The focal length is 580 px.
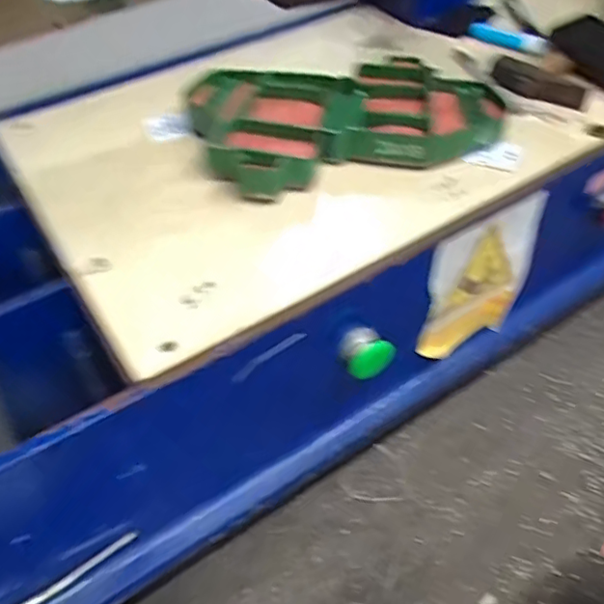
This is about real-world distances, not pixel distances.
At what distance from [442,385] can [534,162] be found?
0.803 feet

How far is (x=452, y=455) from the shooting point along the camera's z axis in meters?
0.679

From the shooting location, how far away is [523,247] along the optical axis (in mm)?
568

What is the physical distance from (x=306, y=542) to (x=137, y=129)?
467mm

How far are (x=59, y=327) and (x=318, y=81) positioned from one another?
340mm

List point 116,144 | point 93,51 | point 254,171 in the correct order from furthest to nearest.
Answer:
1. point 93,51
2. point 116,144
3. point 254,171

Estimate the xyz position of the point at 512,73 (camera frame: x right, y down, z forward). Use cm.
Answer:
(21.9, -23.7, 60.8)

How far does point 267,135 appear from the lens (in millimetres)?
540

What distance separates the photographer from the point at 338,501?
2.132ft

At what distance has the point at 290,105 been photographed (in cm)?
57.2

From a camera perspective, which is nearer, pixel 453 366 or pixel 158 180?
pixel 158 180

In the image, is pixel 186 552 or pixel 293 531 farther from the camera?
pixel 293 531

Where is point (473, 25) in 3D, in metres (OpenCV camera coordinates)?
(0.200, -0.323, 0.682)

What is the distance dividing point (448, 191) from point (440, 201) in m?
0.014

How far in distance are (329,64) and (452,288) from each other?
0.357 m

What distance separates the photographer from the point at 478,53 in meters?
0.660

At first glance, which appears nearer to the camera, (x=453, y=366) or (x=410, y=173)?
(x=410, y=173)

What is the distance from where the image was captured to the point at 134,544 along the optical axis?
0.494 m

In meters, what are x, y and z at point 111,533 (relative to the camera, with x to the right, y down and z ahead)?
(-0.159, 0.192, 0.487)

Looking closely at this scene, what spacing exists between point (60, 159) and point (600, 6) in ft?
2.098

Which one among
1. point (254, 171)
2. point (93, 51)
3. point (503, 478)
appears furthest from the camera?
point (93, 51)

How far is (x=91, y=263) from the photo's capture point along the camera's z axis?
1.581 ft

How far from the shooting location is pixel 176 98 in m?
0.593
